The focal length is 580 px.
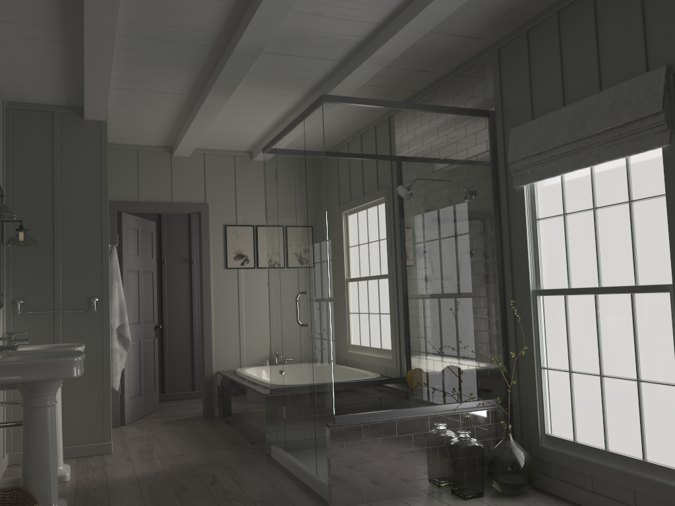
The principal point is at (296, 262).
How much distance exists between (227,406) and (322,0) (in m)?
3.78

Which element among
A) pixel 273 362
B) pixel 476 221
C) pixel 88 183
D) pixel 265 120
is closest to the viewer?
pixel 476 221

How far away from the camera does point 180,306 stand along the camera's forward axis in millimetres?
7197

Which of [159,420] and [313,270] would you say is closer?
[313,270]

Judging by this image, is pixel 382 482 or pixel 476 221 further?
pixel 476 221

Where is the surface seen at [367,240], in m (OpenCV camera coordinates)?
(0.42, -0.13, 3.46)

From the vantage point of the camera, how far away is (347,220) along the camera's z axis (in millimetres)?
3419

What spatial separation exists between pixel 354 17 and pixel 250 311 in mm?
3487

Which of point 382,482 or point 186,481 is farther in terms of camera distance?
point 186,481

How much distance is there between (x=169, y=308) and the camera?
23.5 feet

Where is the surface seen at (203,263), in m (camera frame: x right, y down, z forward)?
(-0.96, 0.01, 5.99)

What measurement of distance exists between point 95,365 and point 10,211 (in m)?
2.01

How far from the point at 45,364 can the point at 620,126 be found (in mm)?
3139

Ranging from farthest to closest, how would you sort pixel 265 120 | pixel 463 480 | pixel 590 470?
pixel 265 120 > pixel 463 480 > pixel 590 470

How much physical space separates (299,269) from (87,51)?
1.85 metres

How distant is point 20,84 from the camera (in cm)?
420

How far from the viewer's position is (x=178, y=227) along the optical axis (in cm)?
726

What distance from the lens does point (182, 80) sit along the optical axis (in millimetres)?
4239

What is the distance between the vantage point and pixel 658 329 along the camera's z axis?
2740 mm

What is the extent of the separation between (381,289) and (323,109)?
44.0 inches

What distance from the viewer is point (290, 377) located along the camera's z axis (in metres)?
4.01

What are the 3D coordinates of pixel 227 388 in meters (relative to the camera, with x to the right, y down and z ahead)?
(-0.67, 1.21, 5.57)

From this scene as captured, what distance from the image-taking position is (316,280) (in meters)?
3.53
